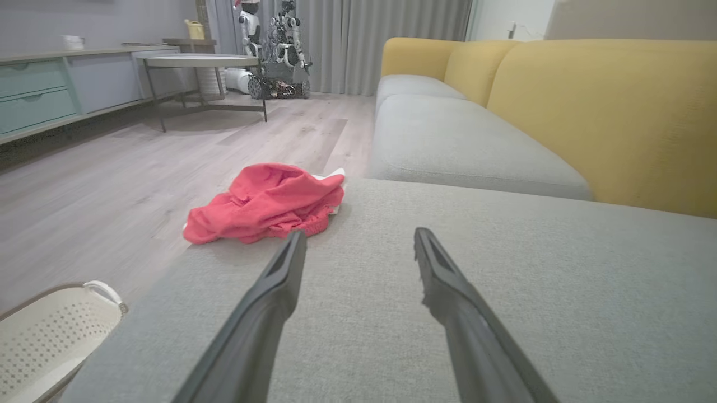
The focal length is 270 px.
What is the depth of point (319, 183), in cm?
35.0
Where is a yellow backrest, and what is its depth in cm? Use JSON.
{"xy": [611, 99], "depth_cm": 69.3}
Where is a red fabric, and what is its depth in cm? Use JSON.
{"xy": [277, 202], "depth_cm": 33.7}
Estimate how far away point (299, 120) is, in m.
2.331
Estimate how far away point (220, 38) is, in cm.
335.5
